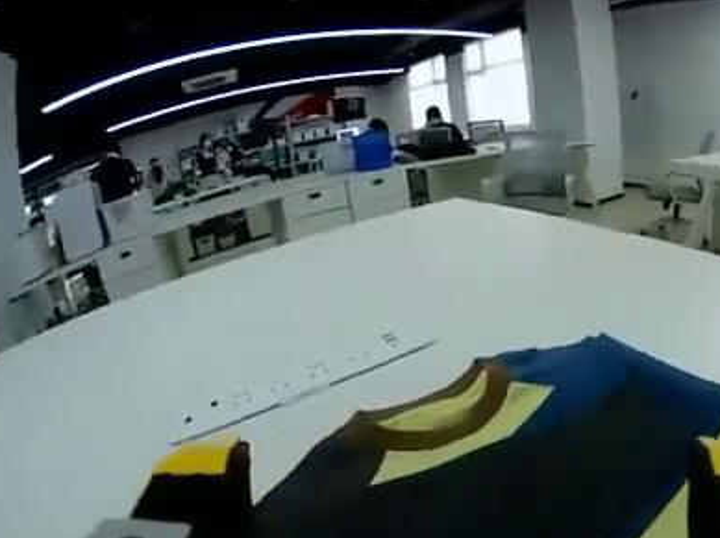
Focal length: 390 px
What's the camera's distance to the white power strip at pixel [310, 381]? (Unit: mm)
approx. 367 millimetres
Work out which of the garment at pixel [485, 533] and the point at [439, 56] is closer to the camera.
the garment at pixel [485, 533]
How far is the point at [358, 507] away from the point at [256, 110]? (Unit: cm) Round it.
approx. 670 centimetres
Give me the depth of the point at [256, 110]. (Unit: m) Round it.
approx. 6.04 metres
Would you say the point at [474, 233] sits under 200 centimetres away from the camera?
yes
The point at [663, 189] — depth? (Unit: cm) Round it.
approx. 230 centimetres
